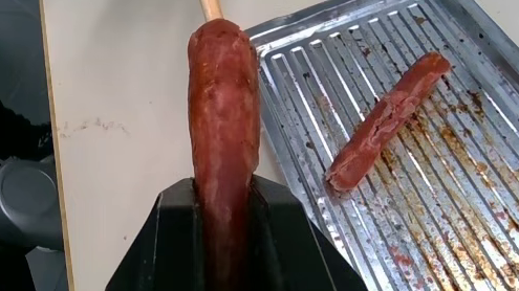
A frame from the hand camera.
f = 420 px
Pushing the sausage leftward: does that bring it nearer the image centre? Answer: Yes
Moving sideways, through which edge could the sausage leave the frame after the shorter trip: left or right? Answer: Right
